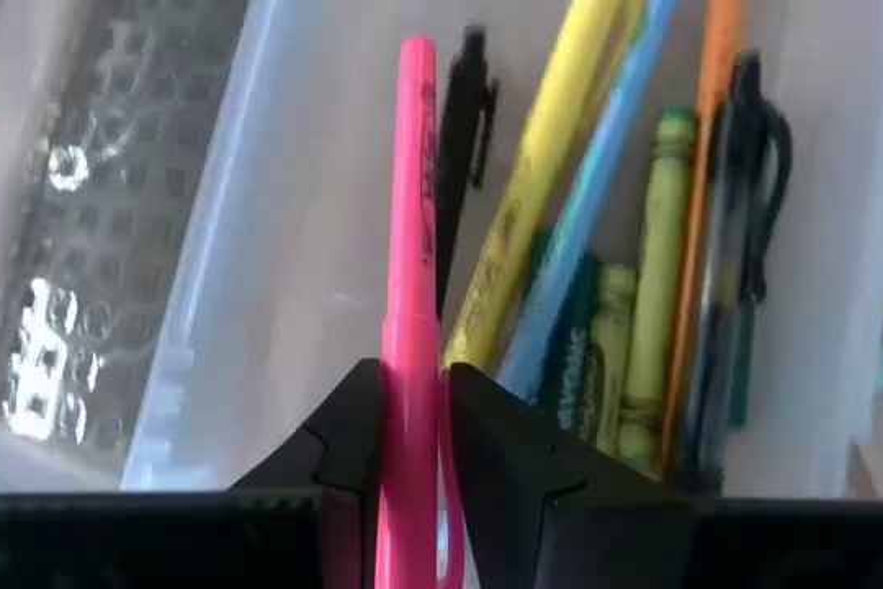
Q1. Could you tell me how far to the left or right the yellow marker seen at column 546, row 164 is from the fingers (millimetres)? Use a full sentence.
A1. The left-right offset of the yellow marker seen at column 546, row 164 with respect to the end effector is 29 mm to the right.

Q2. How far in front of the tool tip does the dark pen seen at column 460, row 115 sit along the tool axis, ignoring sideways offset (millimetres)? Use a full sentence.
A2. Measured along the approach axis, the fingertips are short of the dark pen seen at column 460, row 115 by 47 mm.

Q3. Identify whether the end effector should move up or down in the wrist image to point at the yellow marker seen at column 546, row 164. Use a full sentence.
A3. From the wrist cam's viewpoint, getting the tool on the yellow marker seen at column 546, row 164 means going up.

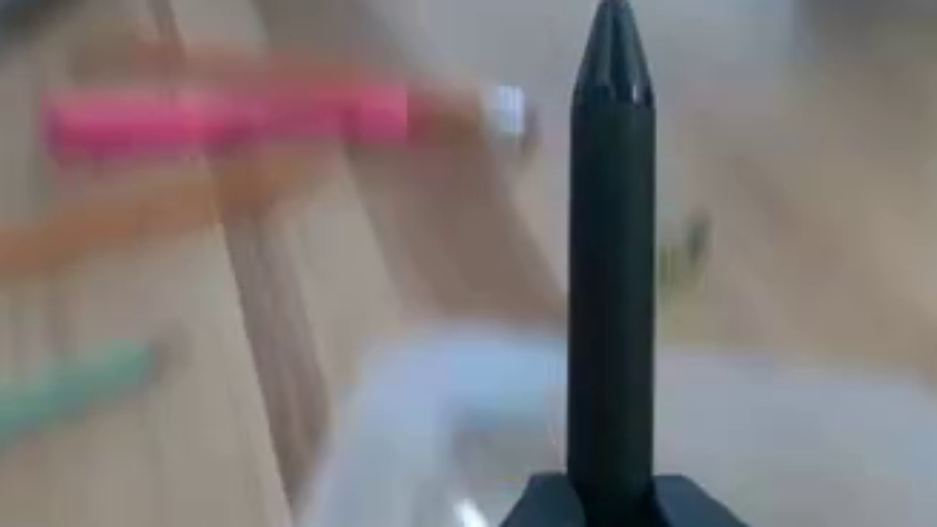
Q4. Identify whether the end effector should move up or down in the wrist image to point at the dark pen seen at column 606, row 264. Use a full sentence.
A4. From the wrist cam's viewpoint, getting the tool on the dark pen seen at column 606, row 264 means going up.

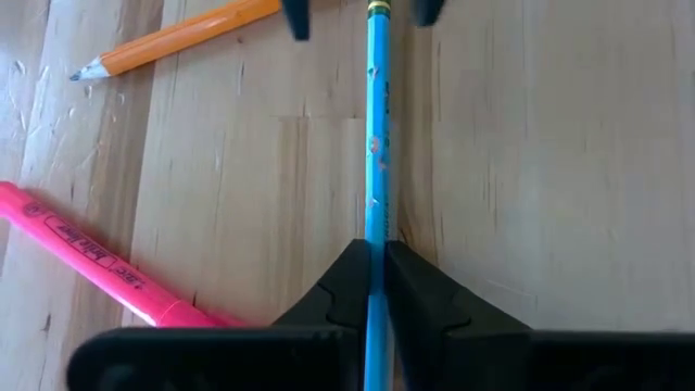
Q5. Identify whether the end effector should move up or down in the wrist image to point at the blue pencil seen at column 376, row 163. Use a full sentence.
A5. From the wrist cam's viewpoint, getting the tool on the blue pencil seen at column 376, row 163 means going up.

